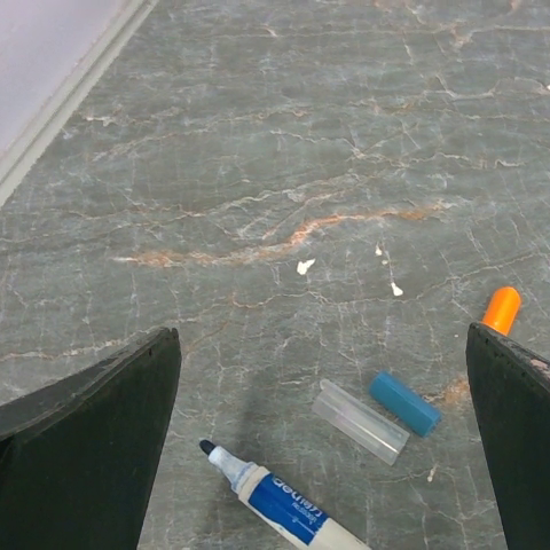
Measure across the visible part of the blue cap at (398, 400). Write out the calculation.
Physical size ≈ 3.1 cm
Edge pixels: (372, 379), (433, 428)
Size in the image = √((433 − 372)² + (428 − 379)²) = 78 px
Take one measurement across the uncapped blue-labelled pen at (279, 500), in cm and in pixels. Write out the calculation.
Physical size ≈ 1.5 cm
Edge pixels: (265, 521), (291, 486)
Size in the image = √((291 − 265)² + (521 − 486)²) = 44 px
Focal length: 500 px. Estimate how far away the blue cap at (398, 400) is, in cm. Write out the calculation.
Depth = focal length × physical size / size in the image = 500 × 3.1 / 78 = 19.9 cm
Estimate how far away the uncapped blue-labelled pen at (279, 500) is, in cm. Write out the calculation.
Depth = focal length × physical size / size in the image = 500 × 1.5 / 44 = 17.0 cm
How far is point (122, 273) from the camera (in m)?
0.253
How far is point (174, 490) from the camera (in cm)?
19.5
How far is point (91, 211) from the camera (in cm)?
27.7
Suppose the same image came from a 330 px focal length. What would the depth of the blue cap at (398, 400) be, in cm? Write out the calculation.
Depth = focal length × physical size / size in the image = 330 × 3.1 / 78 = 13.1 cm
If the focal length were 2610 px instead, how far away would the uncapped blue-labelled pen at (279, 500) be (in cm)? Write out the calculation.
Depth = focal length × physical size / size in the image = 2610 × 1.5 / 44 = 89.0 cm
